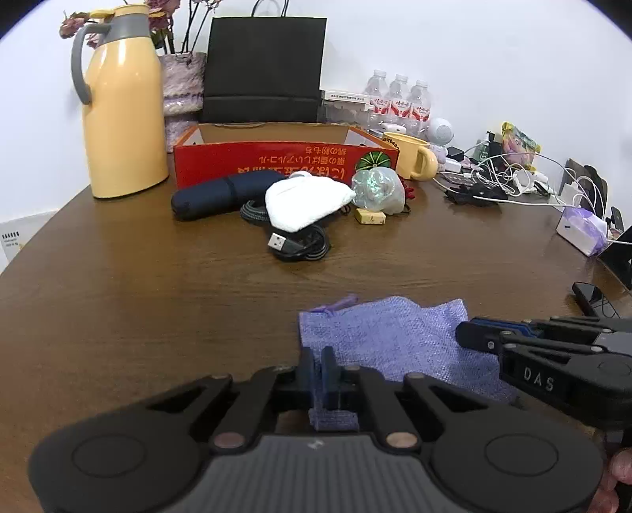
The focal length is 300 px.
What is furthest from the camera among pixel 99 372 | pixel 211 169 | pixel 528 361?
pixel 211 169

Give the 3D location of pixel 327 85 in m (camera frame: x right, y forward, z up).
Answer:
(0.029, 0.610, 0.499)

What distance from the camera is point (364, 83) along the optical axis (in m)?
0.615

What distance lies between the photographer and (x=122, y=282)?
0.697 ft

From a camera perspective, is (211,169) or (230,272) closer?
(230,272)

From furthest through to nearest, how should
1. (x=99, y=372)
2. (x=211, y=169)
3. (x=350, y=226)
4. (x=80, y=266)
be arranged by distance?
(x=211, y=169) → (x=350, y=226) → (x=80, y=266) → (x=99, y=372)

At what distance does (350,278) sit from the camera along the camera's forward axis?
246 millimetres

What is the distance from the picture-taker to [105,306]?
189 millimetres

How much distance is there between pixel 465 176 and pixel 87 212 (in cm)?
76.7

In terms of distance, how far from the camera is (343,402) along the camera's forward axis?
0.098 metres

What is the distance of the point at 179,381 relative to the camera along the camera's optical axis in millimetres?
152

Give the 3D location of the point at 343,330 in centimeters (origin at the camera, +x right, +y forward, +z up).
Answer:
(1.8, 19.5, -3.1)

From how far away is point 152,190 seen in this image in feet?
1.231

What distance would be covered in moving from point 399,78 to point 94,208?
0.733 m

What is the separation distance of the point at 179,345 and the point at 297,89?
57.3cm

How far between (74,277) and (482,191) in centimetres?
61.4

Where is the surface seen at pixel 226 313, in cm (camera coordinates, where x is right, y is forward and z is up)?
(-6.3, 20.0, -2.0)

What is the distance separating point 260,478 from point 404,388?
0.058 m

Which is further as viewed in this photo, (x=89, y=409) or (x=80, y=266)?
(x=80, y=266)

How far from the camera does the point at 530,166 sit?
75.3 centimetres

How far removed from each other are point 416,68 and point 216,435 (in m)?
0.859

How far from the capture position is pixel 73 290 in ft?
0.644

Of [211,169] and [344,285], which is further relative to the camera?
[211,169]
